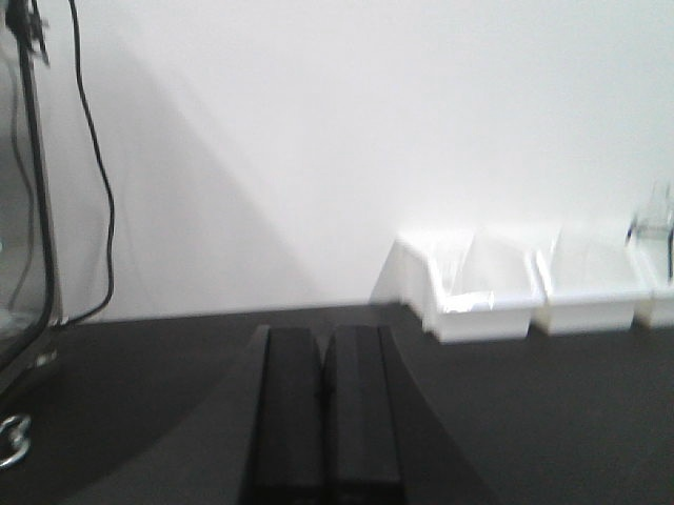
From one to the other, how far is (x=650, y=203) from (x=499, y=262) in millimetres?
379

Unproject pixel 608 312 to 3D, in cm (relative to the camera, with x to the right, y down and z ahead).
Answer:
(41.2, 12.3, 76.3)

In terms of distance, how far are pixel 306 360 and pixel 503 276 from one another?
760 millimetres

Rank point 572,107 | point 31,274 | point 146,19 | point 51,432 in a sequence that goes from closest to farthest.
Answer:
point 51,432
point 31,274
point 146,19
point 572,107

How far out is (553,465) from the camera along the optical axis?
45.8 cm

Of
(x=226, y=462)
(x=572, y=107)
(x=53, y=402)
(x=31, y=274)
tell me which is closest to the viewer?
(x=226, y=462)

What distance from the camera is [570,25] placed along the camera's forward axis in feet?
2.965

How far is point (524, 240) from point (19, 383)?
81.7 cm

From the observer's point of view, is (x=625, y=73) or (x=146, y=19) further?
(x=625, y=73)

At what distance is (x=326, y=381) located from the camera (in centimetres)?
9.5

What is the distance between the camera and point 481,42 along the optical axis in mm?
890

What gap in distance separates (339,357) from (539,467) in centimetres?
44.1

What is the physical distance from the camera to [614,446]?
48.1cm

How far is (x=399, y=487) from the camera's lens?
0.070 meters

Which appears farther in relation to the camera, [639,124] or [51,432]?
[639,124]

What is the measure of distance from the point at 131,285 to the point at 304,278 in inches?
11.61

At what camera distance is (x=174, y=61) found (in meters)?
0.839

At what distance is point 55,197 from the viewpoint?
847 mm

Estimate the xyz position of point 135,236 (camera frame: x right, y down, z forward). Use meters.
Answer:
(-0.317, 0.012, 0.872)

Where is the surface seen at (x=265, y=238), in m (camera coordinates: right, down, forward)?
(-0.103, 0.016, 0.900)

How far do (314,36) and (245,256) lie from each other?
386 mm

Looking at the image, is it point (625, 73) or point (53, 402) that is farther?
point (625, 73)

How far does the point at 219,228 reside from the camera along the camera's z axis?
0.887 m
